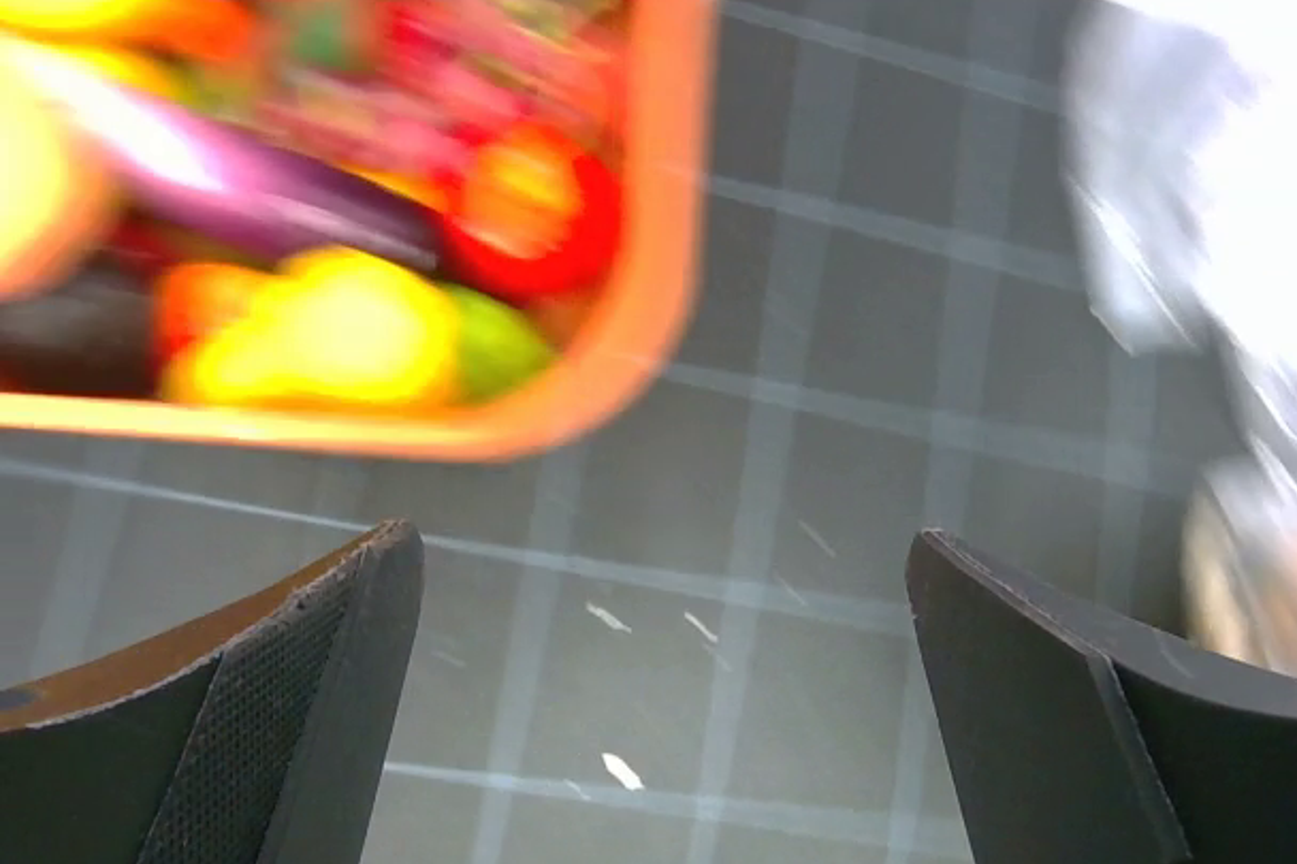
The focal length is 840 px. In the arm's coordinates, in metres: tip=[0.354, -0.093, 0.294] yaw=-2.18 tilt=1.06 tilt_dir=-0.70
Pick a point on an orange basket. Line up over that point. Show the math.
Orange basket: at (651, 254)
Going straight down, the gripper lands at: (579, 581)
Error right in the image ≈ 0.012 m
Error up in the image ≈ 0.106 m
Image right, in the arm's axes = (cos(yaw), sin(yaw)) = (cos(-2.18), sin(-2.18)) = (-0.572, -0.820)
Image up, in the arm's axes = (-sin(yaw), cos(yaw)) = (0.820, -0.572)
Move = error right × image right + error up × image up = 0.012 × (-0.572, -0.820) + 0.106 × (0.820, -0.572) = (0.080, -0.070) m
New position = tip + move = (0.354, -0.093) + (0.080, -0.070) = (0.434, -0.163) m
Length of the move = √(0.080² + (-0.070)²) = 0.106 m
Lined up already (within 0.02 m)? 0.106 ≥ 0.02, so no
